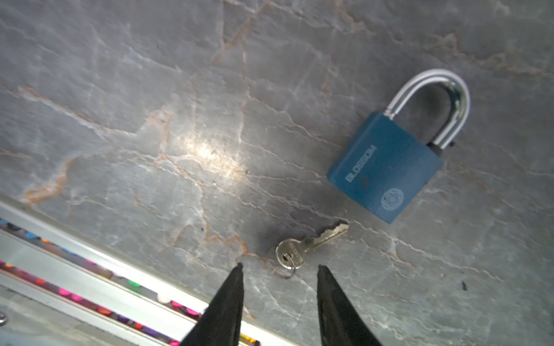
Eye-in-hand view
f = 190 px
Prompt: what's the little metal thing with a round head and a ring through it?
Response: A key

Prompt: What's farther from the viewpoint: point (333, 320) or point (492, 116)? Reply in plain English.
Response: Of point (333, 320) and point (492, 116), the one farther from the camera is point (492, 116).

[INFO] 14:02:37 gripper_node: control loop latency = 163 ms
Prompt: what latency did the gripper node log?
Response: The gripper node logged a control loop latency of 163 ms.

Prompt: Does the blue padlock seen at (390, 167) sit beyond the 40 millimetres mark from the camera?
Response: Yes.

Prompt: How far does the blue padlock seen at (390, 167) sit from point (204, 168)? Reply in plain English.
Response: The segment joining point (204, 168) and the blue padlock seen at (390, 167) has a length of 88 millimetres.

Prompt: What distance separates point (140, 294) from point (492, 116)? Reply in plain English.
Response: The distance of point (140, 294) from point (492, 116) is about 219 millimetres.

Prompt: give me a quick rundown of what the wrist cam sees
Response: A padlock and a key are lying on a grey, marble-look surface, with the two dark gripper tips at the bottom edge of the frame. A pale rail-like strip with rows of bright multicoloured spots cuts across the lower left corner.

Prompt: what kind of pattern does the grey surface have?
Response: Marble-like veining

